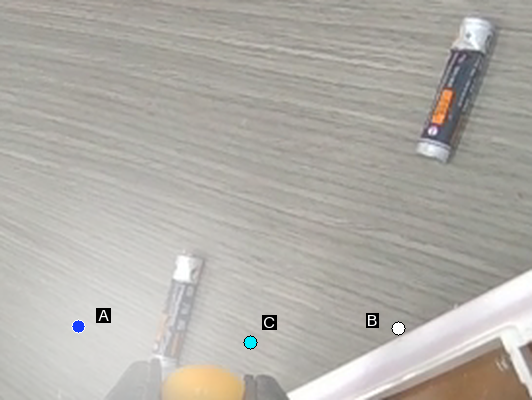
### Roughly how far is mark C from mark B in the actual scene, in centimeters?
5.5 cm

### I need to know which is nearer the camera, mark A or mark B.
mark B

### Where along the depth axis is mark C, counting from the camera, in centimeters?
26.1 cm

